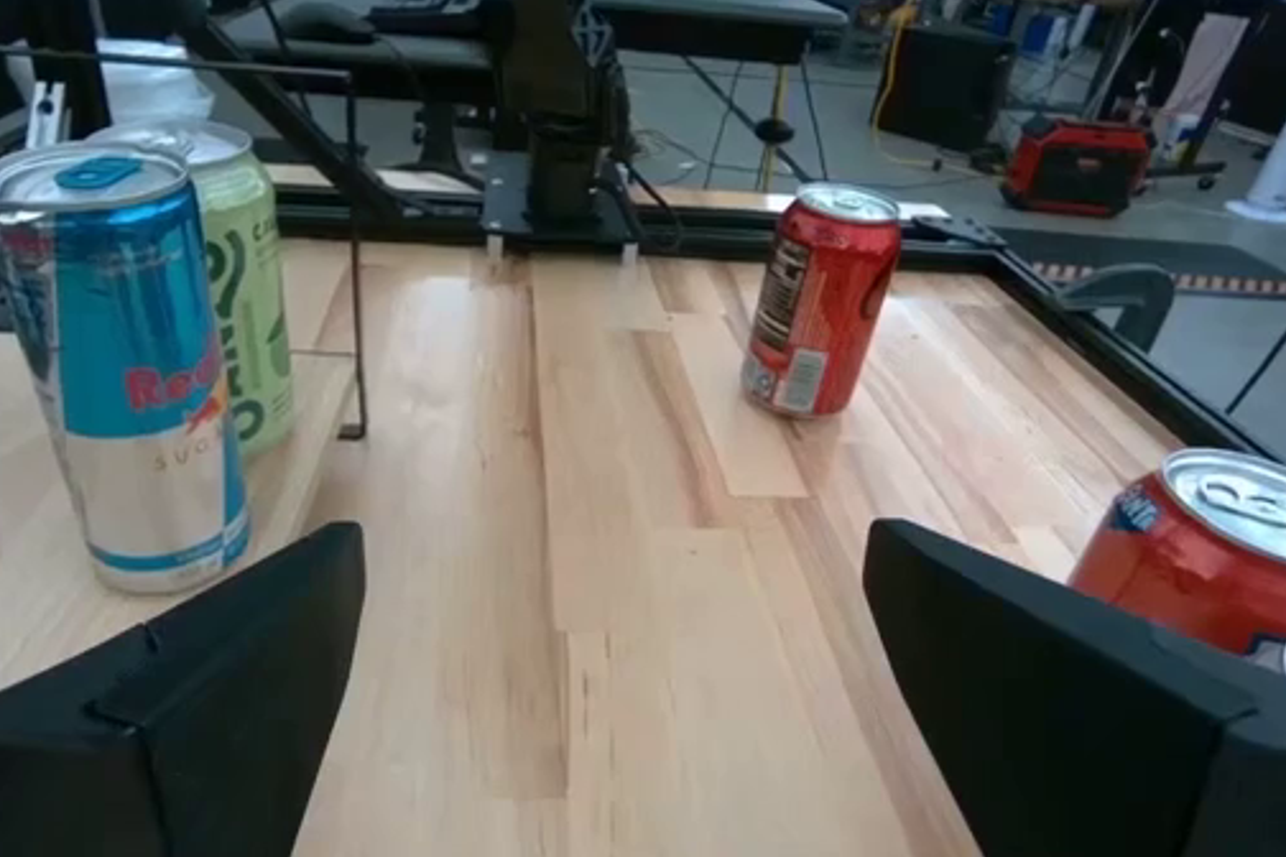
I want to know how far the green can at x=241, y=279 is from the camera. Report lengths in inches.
The green can at x=241, y=279 lies at roughly 11.6 inches from the camera.

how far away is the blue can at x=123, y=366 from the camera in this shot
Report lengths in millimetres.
Looking through the camera, the blue can at x=123, y=366 is about 223 millimetres away.

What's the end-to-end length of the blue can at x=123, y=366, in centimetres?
The actual length of the blue can at x=123, y=366 is close to 14.0 centimetres.

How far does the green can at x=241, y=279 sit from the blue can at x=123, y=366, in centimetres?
The blue can at x=123, y=366 and the green can at x=241, y=279 sit about 7.8 centimetres from each other.

